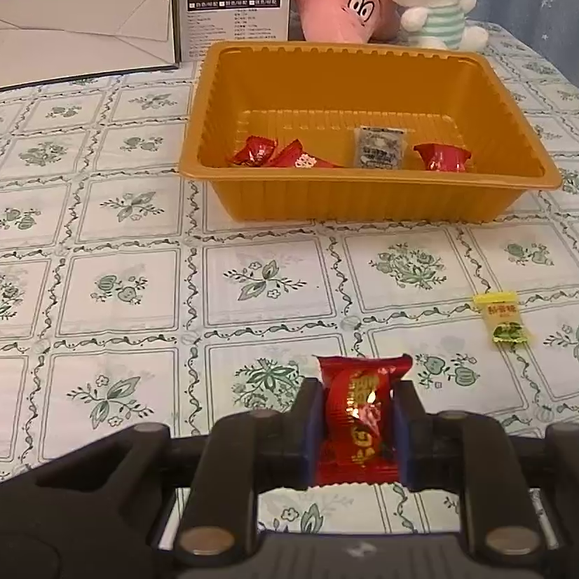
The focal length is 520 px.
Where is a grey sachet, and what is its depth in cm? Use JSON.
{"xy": [378, 147], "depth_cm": 42.6}
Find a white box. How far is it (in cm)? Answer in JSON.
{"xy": [71, 31], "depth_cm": 48.5}
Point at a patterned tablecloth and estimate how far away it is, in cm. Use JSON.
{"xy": [94, 283], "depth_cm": 32.3}
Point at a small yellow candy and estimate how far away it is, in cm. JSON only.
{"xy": [502, 319], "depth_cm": 32.7}
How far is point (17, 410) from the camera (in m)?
0.248
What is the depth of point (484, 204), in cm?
38.5
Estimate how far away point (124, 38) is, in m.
0.511
